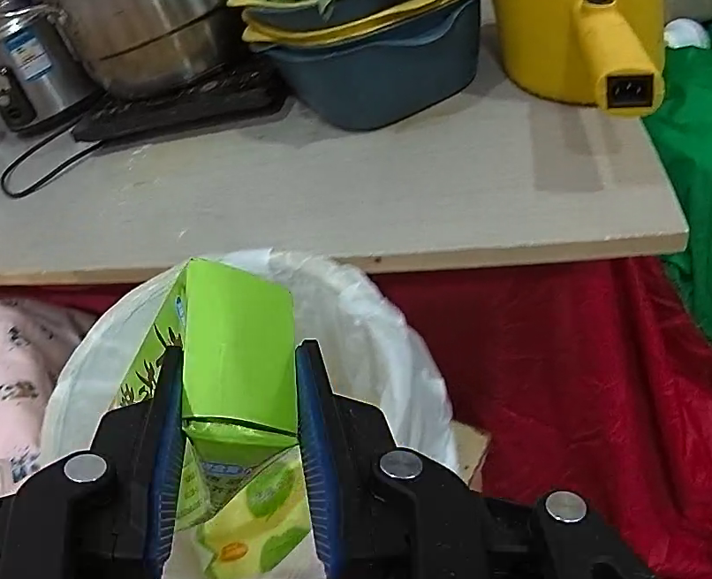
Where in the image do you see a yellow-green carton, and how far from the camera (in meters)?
[240,356], 0.116 meters

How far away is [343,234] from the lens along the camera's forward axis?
1.281 feet

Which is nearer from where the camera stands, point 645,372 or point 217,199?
point 217,199

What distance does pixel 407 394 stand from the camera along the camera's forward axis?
28.0 cm

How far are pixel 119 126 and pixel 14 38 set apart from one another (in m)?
0.279

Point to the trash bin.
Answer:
[381, 333]

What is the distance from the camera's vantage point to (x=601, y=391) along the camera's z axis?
515 millimetres

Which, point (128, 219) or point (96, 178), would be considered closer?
point (128, 219)

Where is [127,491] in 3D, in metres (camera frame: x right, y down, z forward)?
(-0.033, 0.032, 0.074)

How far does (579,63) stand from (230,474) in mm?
408

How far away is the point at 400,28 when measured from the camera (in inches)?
15.43

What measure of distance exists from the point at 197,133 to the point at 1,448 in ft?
1.290

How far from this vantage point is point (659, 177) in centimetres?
34.4

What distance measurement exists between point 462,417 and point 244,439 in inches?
21.03

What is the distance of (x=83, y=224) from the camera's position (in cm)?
50.4

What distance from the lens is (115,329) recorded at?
38.2cm

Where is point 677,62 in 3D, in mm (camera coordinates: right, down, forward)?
(369, -229, 492)

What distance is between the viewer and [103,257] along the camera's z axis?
448 millimetres

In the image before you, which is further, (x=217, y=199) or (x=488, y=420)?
(x=488, y=420)
